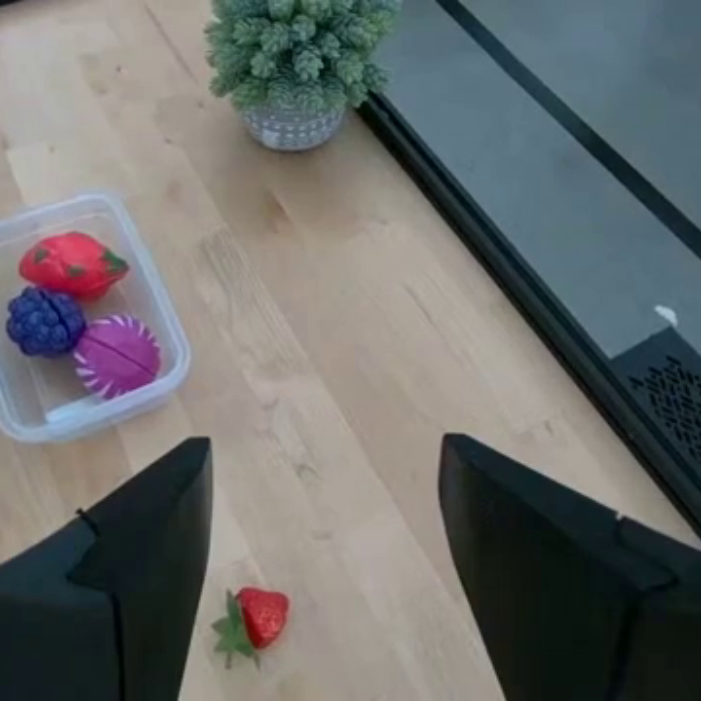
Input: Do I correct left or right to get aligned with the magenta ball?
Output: left
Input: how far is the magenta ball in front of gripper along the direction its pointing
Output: 27 cm
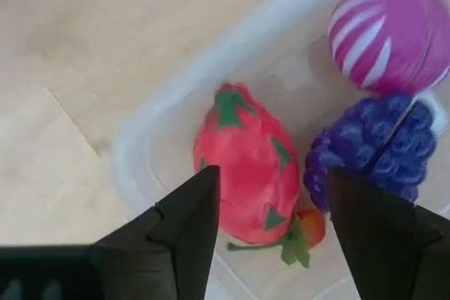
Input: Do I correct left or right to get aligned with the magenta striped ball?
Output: right
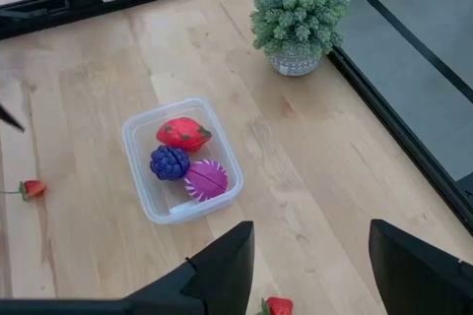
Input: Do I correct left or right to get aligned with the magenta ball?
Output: left
